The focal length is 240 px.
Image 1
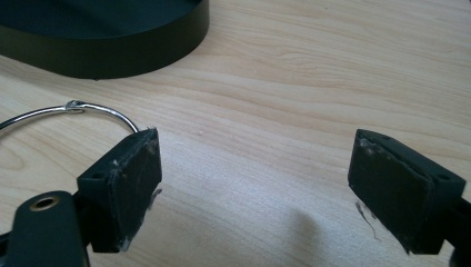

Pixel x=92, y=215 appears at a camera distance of 2.4 inches.
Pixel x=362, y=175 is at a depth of 3.3 inches.
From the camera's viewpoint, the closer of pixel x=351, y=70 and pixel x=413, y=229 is pixel x=413, y=229.
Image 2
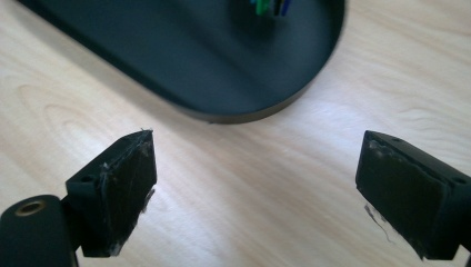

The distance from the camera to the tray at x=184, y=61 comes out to 7.3 inches.
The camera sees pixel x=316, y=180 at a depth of 6.5 inches.
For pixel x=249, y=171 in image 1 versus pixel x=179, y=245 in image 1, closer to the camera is pixel x=179, y=245 in image 1.
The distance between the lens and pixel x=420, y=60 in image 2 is 6.8 inches.
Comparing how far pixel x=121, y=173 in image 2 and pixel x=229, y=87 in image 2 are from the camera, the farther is pixel x=229, y=87 in image 2.
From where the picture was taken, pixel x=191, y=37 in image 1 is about 7.0 inches away.
